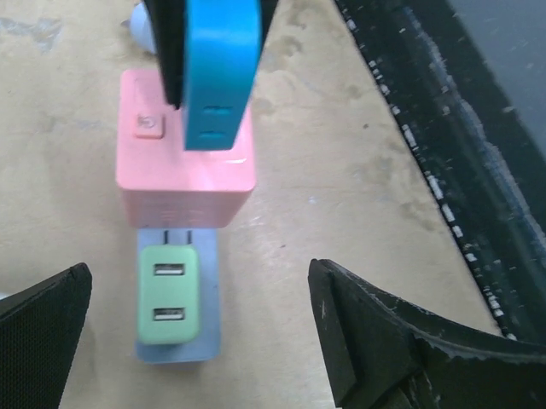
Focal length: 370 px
Relative to the pink socket block at column 185, row 187, is steering to the left a move away from or toward it? Answer: toward
Suppose the image is mirrored across its horizontal midline. Is the pink socket block at column 185, row 187 then left or right of centre? Answer: left
